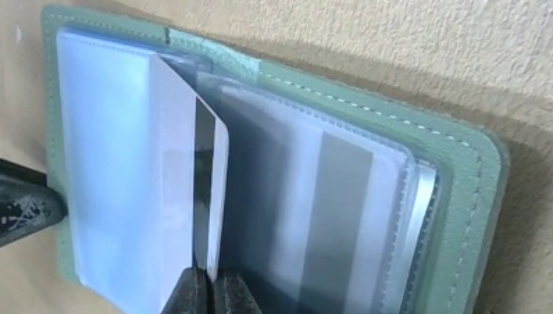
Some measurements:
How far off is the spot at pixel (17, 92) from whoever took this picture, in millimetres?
The distance from the camera to the spot at pixel (17, 92) comes out to 259mm.

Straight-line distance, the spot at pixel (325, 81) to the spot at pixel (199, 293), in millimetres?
Measured point to point, the spot at pixel (325, 81) and the spot at pixel (199, 293) are 50mm apart.

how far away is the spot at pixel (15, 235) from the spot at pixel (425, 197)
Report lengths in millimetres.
A string stretched from the spot at pixel (425, 197) to the spot at pixel (15, 235) would measure 157mm.

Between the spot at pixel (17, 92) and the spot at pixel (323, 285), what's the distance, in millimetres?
Taking depth into account, the spot at pixel (17, 92) and the spot at pixel (323, 285) are 190mm apart.

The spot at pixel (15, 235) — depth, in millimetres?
The camera depth at the spot at pixel (15, 235) is 207mm.

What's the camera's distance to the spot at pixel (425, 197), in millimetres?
From the lens, the spot at pixel (425, 197) is about 107mm away.

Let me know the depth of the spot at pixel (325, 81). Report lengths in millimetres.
The range from the camera to the spot at pixel (325, 81) is 126mm.

